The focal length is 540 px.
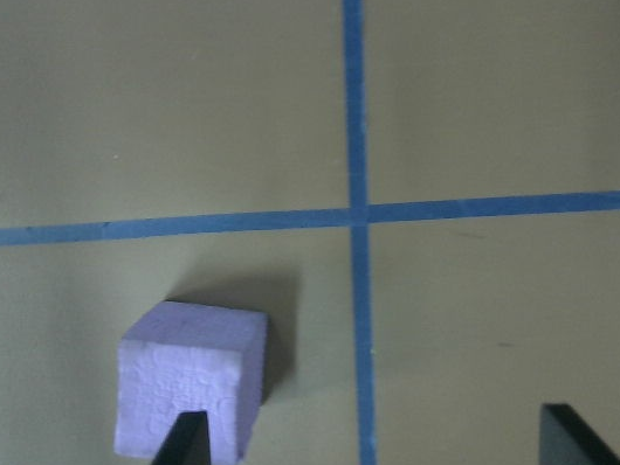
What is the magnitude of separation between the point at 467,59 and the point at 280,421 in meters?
0.21

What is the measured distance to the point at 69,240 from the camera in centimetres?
29.5

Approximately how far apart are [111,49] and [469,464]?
289 millimetres

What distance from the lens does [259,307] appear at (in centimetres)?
29.1

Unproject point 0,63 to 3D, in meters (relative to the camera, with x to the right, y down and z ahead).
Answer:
(-0.158, -0.086, 0.280)

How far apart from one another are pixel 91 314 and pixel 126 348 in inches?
2.63

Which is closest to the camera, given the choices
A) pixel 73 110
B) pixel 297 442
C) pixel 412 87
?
pixel 412 87

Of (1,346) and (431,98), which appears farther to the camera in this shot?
(1,346)

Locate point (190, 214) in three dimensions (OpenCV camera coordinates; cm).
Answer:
(-6.2, -1.0, 28.5)

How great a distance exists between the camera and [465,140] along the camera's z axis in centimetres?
26.2

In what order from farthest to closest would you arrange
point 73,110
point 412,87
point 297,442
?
1. point 297,442
2. point 73,110
3. point 412,87

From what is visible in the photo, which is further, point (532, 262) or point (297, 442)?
point (297, 442)

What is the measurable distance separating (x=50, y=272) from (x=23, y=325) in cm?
3.6

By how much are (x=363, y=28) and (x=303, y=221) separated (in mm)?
99

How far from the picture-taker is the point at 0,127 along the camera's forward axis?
0.29 meters

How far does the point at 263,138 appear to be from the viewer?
273 millimetres

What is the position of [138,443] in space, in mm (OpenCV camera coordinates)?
(-78, 96, 251)

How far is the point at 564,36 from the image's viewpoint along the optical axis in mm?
248

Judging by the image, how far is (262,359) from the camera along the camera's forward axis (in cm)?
28.9

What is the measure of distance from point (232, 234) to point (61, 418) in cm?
14.9

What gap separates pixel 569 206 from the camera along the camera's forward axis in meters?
0.26

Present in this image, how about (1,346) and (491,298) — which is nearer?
(491,298)

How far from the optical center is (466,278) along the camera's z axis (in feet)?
0.91
